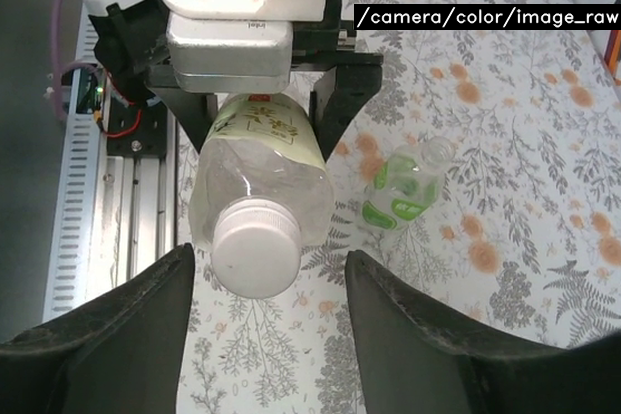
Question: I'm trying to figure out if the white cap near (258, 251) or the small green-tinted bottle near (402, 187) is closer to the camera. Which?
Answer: white cap

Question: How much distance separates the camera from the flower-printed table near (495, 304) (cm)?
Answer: 52.8

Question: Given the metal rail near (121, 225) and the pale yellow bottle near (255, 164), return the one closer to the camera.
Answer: pale yellow bottle

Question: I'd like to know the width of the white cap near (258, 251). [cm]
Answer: 3.0

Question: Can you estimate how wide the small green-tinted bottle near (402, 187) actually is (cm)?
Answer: 6.5

